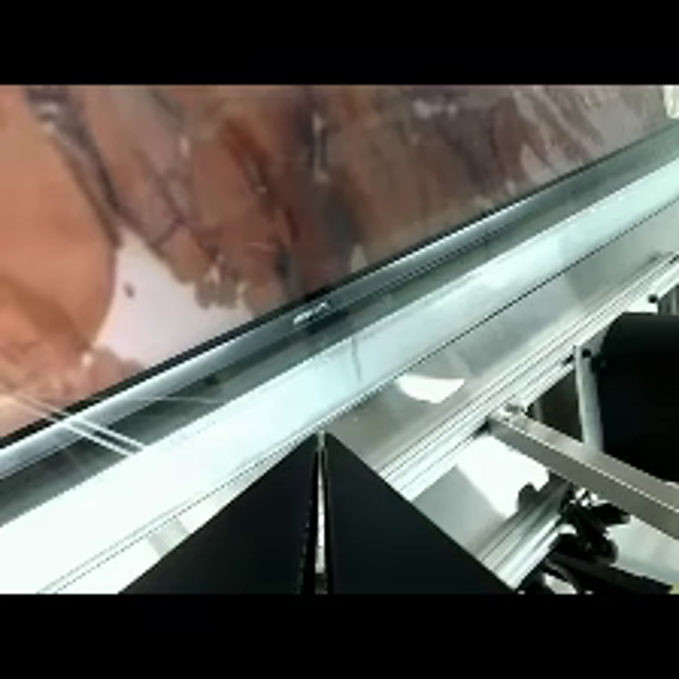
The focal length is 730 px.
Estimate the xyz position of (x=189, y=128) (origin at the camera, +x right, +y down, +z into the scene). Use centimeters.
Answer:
(-5.7, -10.1, 32.9)

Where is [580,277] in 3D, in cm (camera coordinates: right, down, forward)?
(20.9, -5.9, 57.6)

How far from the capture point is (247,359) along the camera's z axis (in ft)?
1.208

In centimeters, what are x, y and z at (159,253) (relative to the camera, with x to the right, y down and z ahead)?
(-7.1, -4.4, 32.7)

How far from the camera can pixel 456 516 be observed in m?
0.508

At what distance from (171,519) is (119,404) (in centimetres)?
6.5

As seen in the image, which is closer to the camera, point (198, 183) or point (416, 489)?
point (198, 183)

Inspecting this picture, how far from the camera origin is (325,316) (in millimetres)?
400

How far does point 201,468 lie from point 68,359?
0.089 metres

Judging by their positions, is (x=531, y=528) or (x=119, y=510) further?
(x=531, y=528)

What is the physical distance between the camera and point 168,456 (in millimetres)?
344

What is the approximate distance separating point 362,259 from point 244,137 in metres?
0.101

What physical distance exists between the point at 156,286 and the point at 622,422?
1.466 ft

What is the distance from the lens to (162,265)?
32.9 cm

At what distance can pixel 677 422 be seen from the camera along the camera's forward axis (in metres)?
0.578

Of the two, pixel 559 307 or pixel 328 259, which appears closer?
pixel 328 259

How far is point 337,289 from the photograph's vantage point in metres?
0.403

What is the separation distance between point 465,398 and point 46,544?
289 mm

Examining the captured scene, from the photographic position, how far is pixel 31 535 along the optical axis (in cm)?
30.4

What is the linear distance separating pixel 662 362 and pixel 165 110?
44.2 cm

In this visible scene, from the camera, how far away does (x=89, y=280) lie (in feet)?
1.006
